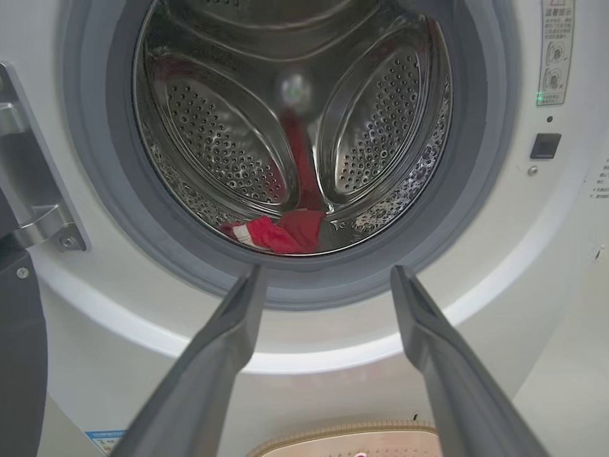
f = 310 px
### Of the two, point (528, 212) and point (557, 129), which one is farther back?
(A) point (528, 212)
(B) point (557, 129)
(A)

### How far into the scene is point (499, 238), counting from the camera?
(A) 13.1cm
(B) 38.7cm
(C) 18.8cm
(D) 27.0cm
(D)

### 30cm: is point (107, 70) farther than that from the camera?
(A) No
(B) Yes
(A)

